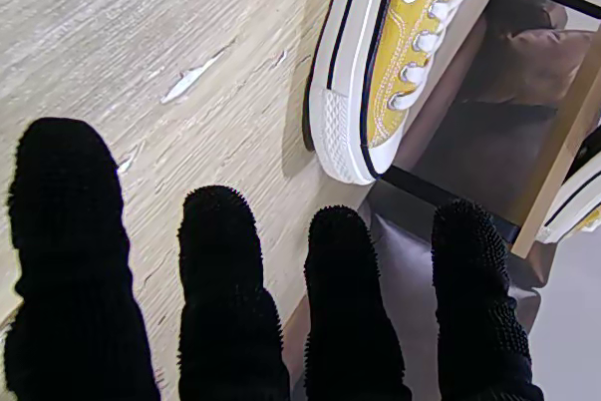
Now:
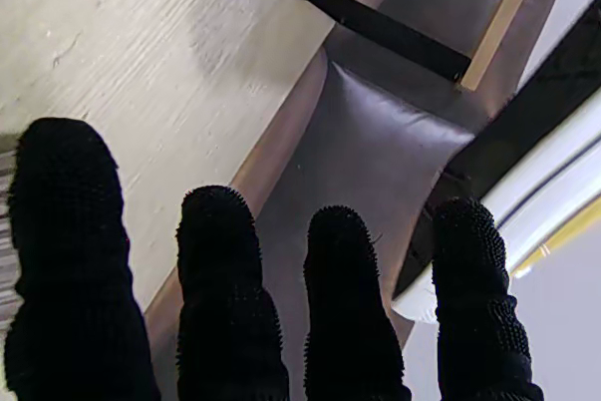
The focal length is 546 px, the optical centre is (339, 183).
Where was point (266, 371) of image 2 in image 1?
on the gripper
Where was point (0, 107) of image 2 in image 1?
hidden
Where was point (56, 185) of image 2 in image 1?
on the gripper
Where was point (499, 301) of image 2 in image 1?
on the gripper
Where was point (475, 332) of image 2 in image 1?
on the gripper
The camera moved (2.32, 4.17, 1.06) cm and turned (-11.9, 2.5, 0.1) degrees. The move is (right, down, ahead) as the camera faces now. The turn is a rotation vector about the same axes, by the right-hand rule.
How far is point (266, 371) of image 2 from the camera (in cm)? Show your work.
Same point in image 1: it moves with the camera, so can't triangulate
Depth by eye ≈ 8.7 cm
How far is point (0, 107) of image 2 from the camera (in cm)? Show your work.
Same point in image 1: hidden, so can't triangulate
Depth by eye ≈ 20.3 cm
